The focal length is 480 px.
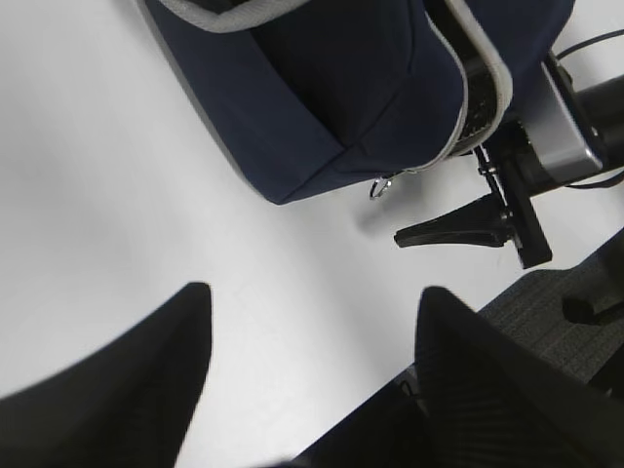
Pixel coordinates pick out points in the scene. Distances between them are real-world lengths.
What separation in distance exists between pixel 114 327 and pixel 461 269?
0.259 metres

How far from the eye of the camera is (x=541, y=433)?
0.064 meters

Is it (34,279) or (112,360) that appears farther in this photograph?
(34,279)

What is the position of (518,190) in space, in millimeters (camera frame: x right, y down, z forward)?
(114, -15, 266)

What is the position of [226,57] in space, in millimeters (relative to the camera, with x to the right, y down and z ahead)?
(-48, -91, 271)

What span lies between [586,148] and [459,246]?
0.168 m

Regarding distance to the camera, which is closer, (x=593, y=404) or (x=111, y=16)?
(x=593, y=404)

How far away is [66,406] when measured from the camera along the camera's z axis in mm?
64

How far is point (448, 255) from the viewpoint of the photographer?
382 mm

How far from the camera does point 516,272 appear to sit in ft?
1.309

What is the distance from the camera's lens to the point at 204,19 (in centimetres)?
23.9

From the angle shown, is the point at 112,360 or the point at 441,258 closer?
the point at 112,360

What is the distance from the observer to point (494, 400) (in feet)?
0.259

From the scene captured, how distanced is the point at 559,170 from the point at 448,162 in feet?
0.501

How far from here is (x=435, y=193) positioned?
1.268 feet

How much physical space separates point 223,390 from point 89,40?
9.89 inches

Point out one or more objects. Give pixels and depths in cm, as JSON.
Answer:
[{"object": "bag", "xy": [341, 88], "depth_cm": 22.4}]

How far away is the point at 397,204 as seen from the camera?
376 millimetres
